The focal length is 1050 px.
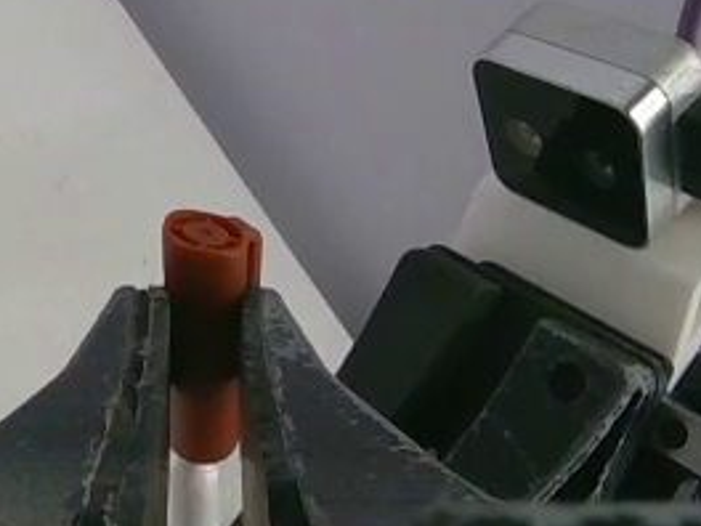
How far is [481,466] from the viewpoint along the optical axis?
20.8 centimetres

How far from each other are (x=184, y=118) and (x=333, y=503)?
2.332 ft

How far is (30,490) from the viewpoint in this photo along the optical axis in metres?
0.076

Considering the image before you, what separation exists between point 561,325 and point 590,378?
14mm

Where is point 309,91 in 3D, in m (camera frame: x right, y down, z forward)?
(-0.033, -0.132, 0.798)

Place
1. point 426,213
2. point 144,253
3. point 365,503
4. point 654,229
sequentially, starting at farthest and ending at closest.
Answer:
point 426,213 > point 144,253 > point 654,229 > point 365,503

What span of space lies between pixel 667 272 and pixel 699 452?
37 mm

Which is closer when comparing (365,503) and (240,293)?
(365,503)

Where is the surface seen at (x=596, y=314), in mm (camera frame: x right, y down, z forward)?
(52, 11, 234)

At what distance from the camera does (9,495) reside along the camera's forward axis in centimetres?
7.5

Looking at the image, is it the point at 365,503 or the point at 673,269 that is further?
the point at 673,269

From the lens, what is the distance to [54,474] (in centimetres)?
8.0

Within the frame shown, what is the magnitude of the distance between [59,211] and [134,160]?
0.095m

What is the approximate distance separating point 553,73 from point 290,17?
1.949ft

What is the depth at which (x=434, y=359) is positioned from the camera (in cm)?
22.4

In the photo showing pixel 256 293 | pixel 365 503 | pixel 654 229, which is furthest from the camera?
pixel 654 229

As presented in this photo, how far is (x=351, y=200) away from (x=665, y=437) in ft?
2.010

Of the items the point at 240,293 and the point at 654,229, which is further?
the point at 654,229

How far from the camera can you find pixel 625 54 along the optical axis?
212 mm

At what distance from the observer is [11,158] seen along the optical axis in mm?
599

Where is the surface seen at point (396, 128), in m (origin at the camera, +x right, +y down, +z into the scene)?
(0.033, -0.101, 0.787)

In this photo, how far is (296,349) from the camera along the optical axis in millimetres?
117

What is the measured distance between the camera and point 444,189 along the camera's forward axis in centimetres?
79.5
